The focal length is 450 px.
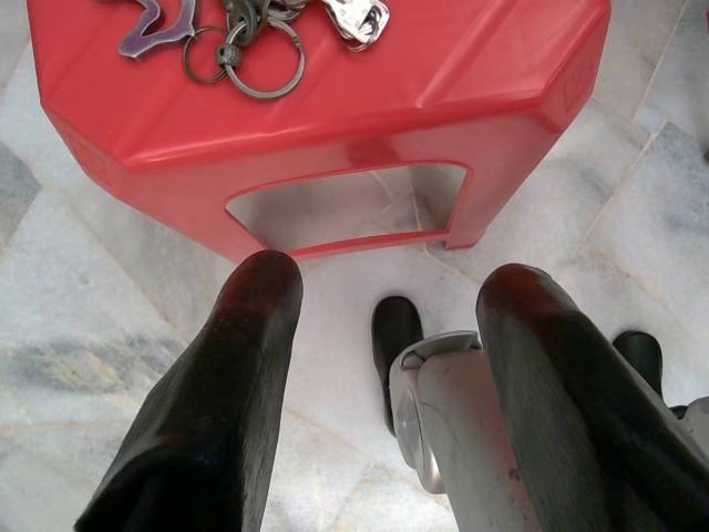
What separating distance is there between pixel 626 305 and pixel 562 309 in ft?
2.124

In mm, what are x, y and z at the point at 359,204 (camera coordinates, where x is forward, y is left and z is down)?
(638, -2, -87)

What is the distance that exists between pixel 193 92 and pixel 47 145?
0.616m

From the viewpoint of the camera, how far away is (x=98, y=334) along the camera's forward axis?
0.658 metres

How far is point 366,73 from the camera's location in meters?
0.201

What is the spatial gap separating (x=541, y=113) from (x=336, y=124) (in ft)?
0.324

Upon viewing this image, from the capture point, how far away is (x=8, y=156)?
673 mm

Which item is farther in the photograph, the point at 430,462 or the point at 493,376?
the point at 430,462

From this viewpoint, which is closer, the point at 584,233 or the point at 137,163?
the point at 137,163

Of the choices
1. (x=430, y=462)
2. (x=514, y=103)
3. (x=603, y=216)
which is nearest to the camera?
(x=514, y=103)

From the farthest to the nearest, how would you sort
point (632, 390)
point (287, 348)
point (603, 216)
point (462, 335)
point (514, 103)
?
point (603, 216) > point (462, 335) > point (514, 103) > point (287, 348) > point (632, 390)

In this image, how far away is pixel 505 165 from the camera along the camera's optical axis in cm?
28.7

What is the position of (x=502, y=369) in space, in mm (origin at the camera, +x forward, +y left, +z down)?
(94, -30, 22)

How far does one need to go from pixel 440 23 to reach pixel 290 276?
0.155 metres

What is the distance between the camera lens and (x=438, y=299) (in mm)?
635

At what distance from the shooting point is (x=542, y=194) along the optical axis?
636 mm

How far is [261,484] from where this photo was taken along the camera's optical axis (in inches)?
2.93

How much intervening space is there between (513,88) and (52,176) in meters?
0.708

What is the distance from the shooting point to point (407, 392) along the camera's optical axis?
0.334 m

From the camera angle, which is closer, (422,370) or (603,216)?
(422,370)

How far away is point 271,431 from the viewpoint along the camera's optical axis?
81mm

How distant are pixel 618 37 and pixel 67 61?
2.307 ft

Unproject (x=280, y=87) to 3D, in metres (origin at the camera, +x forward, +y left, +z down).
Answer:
(0.205, 0.036, -0.082)
